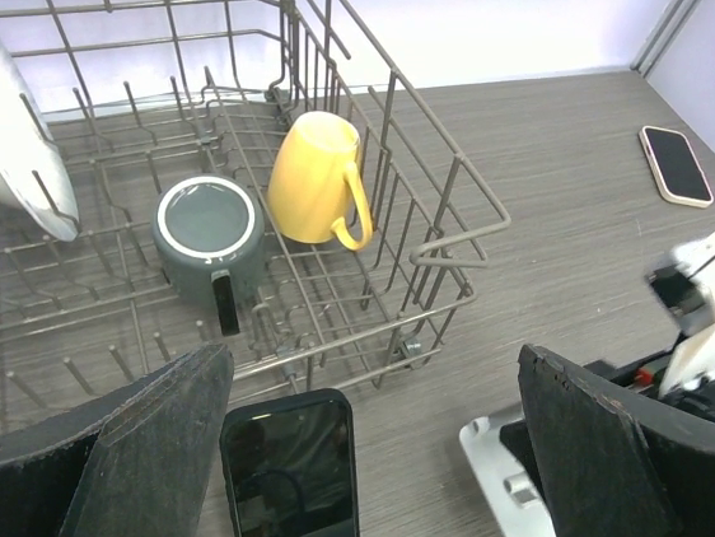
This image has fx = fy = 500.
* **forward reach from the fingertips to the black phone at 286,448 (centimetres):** 3
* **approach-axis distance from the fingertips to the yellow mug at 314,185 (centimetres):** 27
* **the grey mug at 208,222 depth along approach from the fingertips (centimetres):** 21
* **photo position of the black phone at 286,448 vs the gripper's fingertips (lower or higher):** lower
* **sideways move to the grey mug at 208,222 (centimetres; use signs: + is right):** -13
